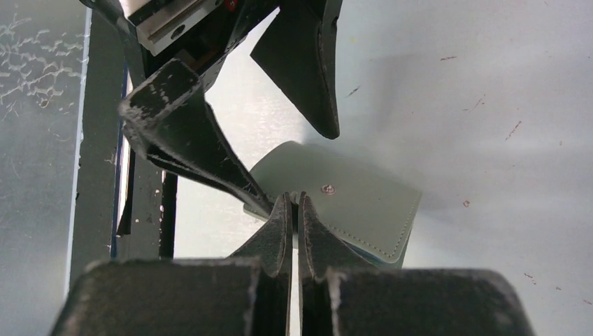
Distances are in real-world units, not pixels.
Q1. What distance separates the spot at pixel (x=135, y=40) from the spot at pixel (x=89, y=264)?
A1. It comes to 31.3 cm.

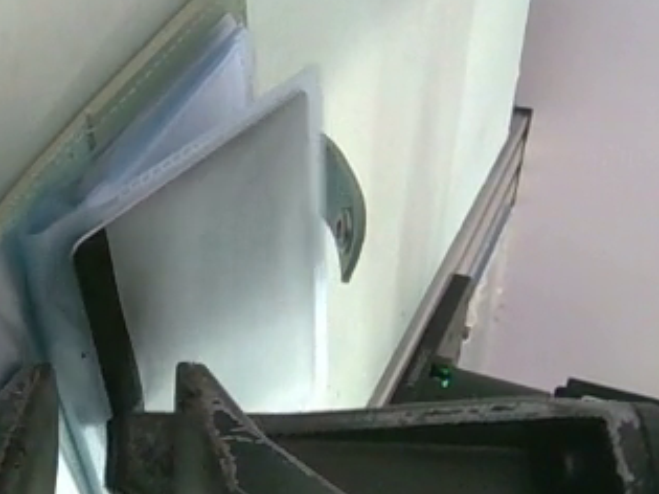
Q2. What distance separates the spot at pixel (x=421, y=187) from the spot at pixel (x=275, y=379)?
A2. It comes to 23.7 cm.

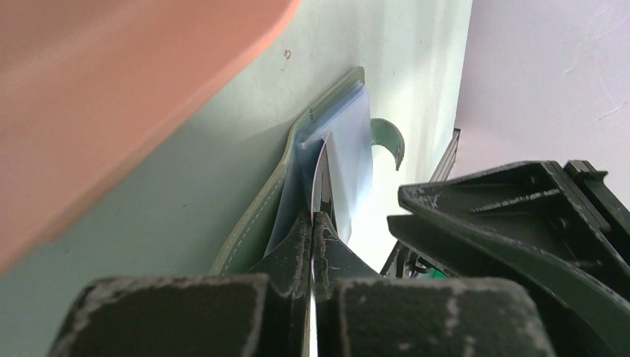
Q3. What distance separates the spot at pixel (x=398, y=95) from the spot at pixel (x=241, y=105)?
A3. It comes to 19.4 cm.

